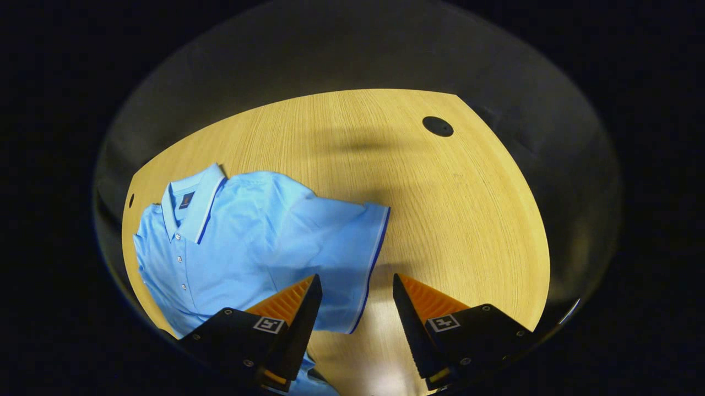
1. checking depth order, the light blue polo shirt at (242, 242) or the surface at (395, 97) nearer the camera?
the light blue polo shirt at (242, 242)
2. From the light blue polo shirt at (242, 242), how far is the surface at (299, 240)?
6.2 cm
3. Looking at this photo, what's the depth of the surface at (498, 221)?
16.7 cm
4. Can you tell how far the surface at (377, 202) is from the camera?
18.1 cm
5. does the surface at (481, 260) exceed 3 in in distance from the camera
yes
